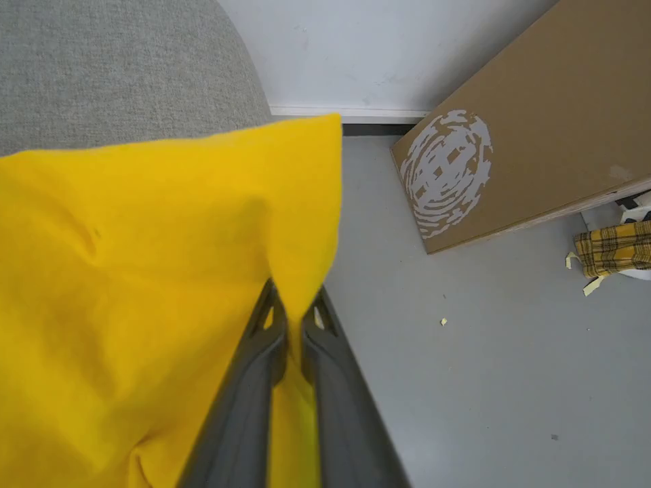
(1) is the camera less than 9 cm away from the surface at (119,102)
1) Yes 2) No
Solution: 2) No
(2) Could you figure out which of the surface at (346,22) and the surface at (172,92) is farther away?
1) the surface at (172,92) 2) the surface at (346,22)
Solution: 2) the surface at (346,22)
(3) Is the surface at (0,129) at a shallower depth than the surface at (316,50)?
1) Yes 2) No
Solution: 1) Yes
